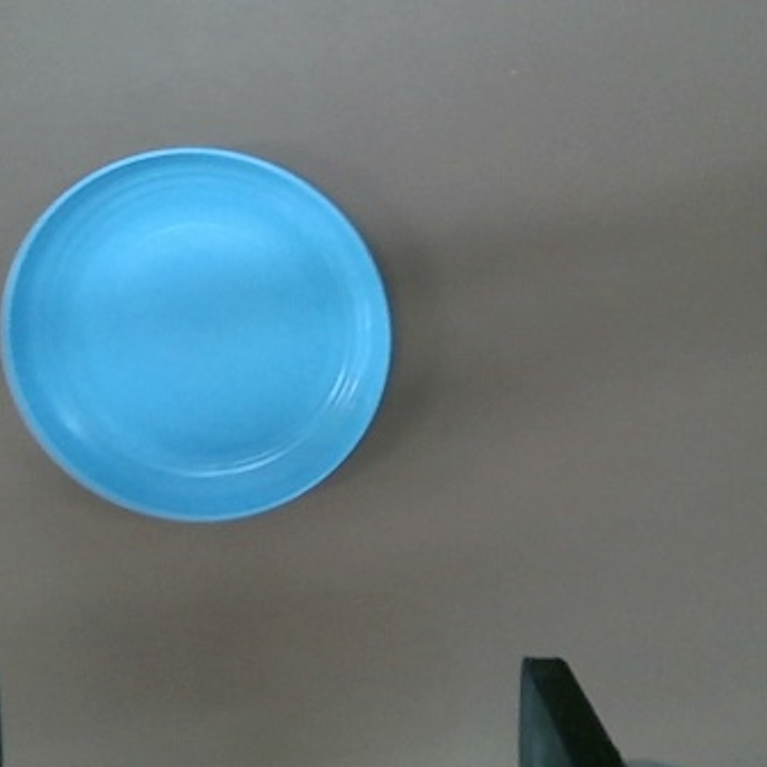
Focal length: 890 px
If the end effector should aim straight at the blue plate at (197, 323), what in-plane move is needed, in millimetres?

Left by 54 millimetres; up by 46 millimetres

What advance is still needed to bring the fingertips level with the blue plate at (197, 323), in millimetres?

About 309 millimetres

